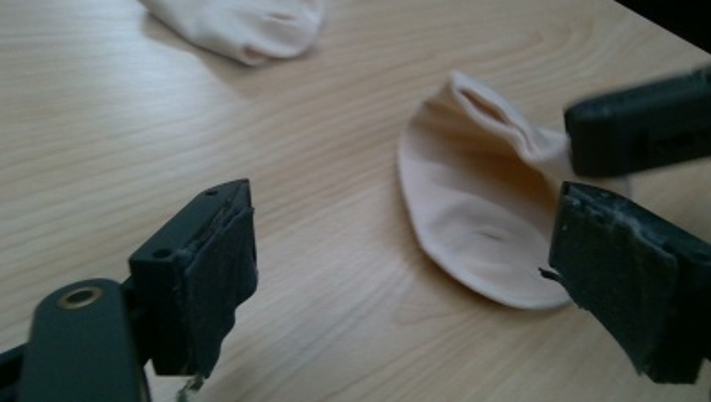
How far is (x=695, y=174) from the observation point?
24.1 cm

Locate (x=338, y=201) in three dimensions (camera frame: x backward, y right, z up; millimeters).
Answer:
(-168, -7, 0)

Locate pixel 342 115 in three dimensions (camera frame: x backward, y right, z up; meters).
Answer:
(-0.205, -0.007, 0.045)

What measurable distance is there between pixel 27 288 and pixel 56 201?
0.110ft

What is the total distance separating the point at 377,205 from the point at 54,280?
117 millimetres

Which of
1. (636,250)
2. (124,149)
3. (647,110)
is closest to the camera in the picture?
(636,250)

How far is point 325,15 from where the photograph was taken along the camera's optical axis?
0.272 metres

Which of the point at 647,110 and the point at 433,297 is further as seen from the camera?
the point at 433,297

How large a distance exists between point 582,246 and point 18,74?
0.231 meters

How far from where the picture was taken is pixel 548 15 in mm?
367

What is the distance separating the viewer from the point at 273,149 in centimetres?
18.0

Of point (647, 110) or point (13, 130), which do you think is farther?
point (13, 130)

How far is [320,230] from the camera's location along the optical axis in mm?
157

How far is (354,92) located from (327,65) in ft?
0.089

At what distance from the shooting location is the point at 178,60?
20.6 cm

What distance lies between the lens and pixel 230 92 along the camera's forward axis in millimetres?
198

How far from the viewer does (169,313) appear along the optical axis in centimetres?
6.8

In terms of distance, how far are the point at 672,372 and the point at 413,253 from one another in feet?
0.317

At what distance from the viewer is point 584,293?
0.286 feet

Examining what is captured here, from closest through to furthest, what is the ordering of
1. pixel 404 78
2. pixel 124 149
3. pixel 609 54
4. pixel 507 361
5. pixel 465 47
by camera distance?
pixel 507 361 < pixel 124 149 < pixel 404 78 < pixel 465 47 < pixel 609 54

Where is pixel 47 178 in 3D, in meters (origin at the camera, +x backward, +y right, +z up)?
(-0.147, -0.115, 0.008)

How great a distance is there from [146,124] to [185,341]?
0.135 metres

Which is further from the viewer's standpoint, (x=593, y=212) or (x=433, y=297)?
(x=433, y=297)
